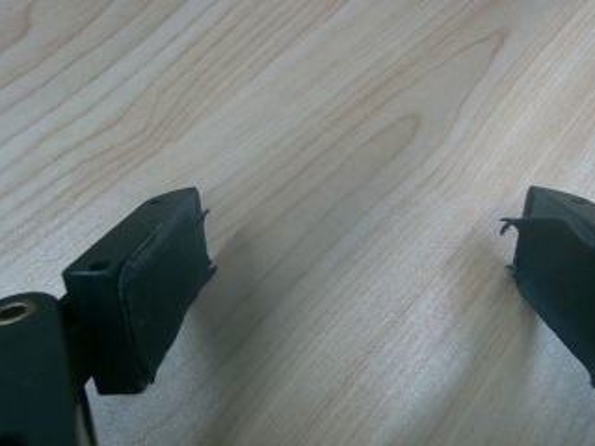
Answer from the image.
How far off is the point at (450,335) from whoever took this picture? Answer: 0.096 metres
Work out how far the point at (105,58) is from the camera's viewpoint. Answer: 0.138 metres
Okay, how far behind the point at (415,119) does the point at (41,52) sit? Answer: 0.021 metres
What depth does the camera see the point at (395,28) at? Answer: 0.135 metres
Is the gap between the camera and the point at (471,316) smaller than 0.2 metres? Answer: yes
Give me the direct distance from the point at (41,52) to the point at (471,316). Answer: 0.157 metres
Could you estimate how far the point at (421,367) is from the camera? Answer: 0.094 metres
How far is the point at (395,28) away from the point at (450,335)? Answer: 0.102 metres
